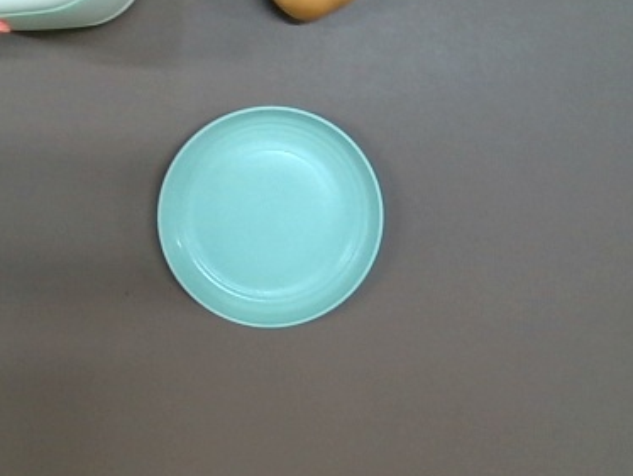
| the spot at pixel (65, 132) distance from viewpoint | 56.7 centimeters |
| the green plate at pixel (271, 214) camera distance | 59.1 centimeters |
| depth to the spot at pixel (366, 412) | 65.0 centimeters |
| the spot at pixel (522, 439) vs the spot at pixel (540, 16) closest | the spot at pixel (540, 16) |
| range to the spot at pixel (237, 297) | 59.9 centimeters |
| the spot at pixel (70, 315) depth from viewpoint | 60.3 centimeters |
